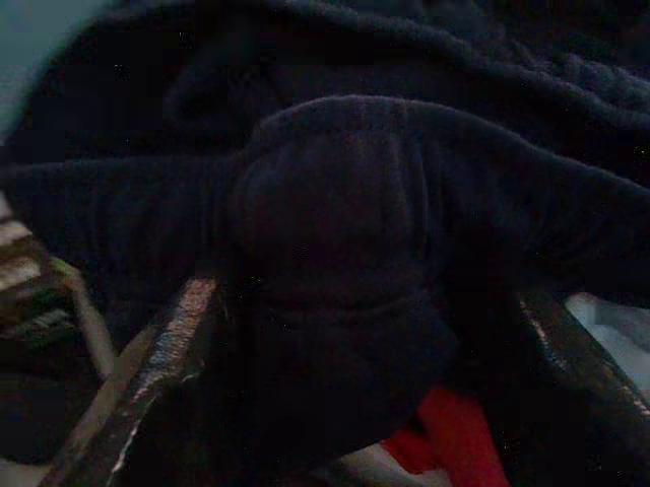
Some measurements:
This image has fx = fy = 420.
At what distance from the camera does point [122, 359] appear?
2.4 inches from the camera.
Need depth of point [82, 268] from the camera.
It's roughly 4.1 inches from the lens.
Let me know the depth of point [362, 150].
Around 2.7 inches.
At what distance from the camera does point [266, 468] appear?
3.3 inches from the camera.
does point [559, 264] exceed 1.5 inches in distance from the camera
yes
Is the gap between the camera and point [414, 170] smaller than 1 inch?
no
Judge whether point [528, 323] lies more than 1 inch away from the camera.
yes
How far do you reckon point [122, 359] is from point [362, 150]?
About 1.9 inches.
